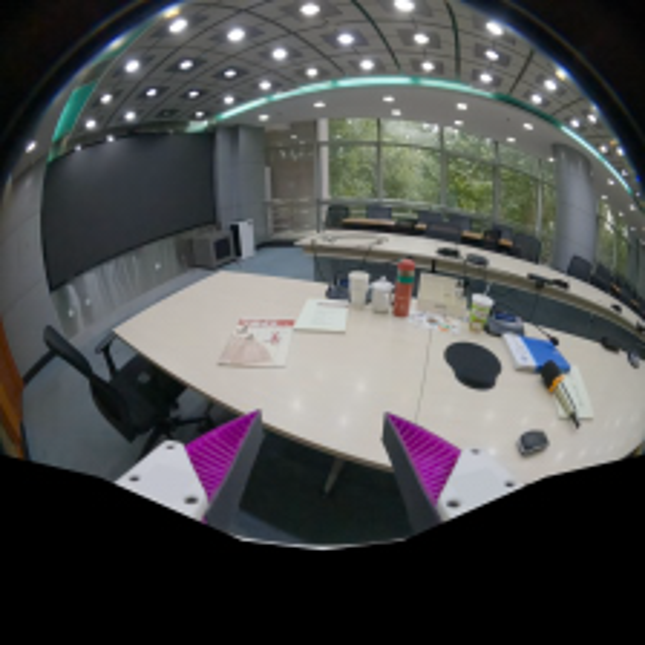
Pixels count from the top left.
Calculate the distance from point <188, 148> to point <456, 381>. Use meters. 5.239 meters.
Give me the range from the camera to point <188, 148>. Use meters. 3.331 meters.
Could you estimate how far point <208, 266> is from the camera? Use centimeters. 422.0 centimeters.
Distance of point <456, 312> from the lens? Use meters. 0.950 meters.
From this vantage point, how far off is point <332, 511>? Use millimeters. 894 millimeters.
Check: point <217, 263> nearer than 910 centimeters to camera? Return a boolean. True
